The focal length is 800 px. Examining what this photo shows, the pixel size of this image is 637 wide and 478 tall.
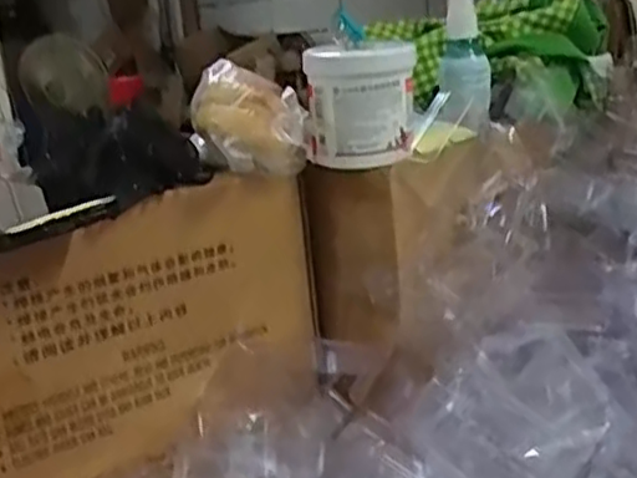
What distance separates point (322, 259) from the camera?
60.5 centimetres

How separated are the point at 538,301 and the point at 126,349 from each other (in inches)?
11.53

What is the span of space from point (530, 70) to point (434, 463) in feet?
1.130

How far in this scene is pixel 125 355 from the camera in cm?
53.7

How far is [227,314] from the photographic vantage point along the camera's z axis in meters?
0.580

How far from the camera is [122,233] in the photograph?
0.516 meters

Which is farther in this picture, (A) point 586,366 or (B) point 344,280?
(B) point 344,280

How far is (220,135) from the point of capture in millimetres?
528

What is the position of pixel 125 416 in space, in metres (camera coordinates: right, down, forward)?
(-0.132, 0.121, 0.544)

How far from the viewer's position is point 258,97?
0.548 meters

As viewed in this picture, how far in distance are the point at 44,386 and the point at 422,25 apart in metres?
0.448

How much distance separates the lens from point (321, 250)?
606 mm

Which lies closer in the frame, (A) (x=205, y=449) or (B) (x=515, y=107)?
(A) (x=205, y=449)

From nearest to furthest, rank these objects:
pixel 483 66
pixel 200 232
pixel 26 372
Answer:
1. pixel 26 372
2. pixel 200 232
3. pixel 483 66

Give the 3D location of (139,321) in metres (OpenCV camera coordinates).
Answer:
(-0.120, 0.056, 0.537)

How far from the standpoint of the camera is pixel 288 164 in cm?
56.8

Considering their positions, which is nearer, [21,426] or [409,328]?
[21,426]

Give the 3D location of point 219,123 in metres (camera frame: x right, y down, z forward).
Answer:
(-0.068, -0.079, 0.549)

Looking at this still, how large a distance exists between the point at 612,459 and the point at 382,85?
0.941ft

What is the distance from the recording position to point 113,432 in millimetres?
540

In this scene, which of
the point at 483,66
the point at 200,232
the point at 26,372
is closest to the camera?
the point at 26,372

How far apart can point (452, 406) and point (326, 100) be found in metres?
0.221

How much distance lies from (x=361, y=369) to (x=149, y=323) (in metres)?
0.149
